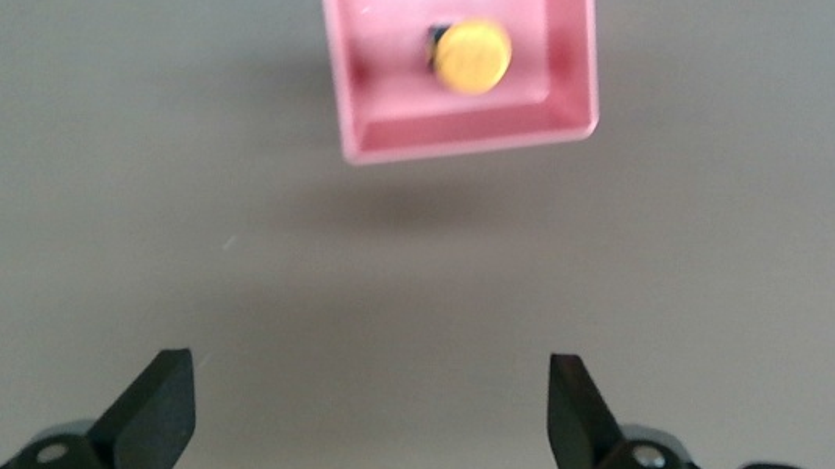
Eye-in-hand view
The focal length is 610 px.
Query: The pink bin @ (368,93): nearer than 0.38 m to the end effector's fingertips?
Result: yes
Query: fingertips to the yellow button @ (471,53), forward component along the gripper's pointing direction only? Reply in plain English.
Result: About 0.172 m along the axis.
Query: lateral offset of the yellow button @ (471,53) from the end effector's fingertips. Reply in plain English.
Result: Probably 0.042 m to the right.
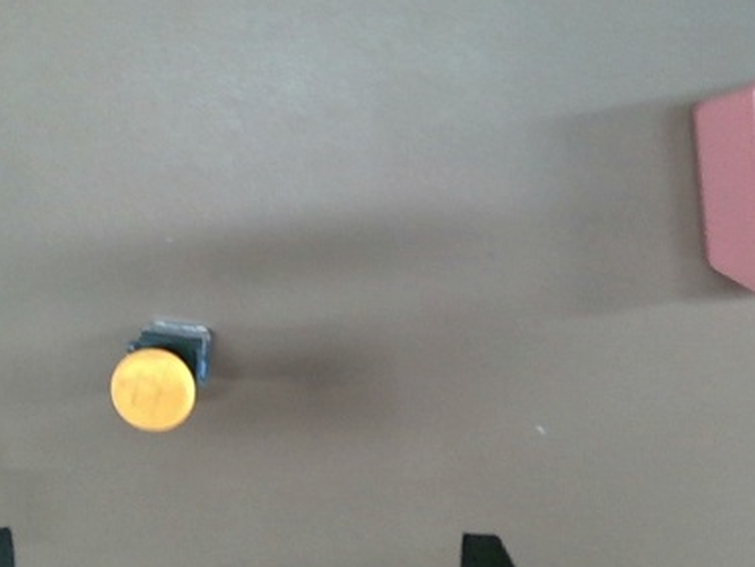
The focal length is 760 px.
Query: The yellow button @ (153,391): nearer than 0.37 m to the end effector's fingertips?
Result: yes
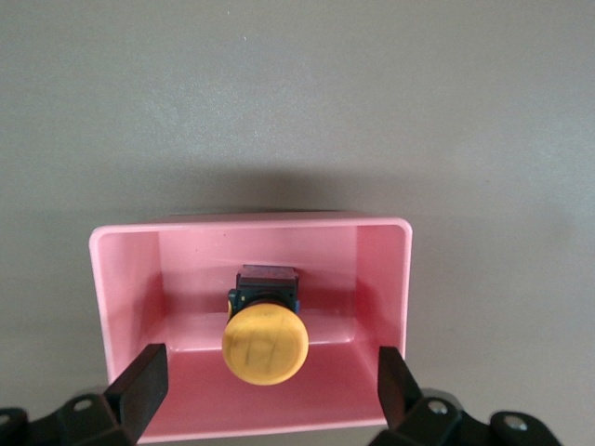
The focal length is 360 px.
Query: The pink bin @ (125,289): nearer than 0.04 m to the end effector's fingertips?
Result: no
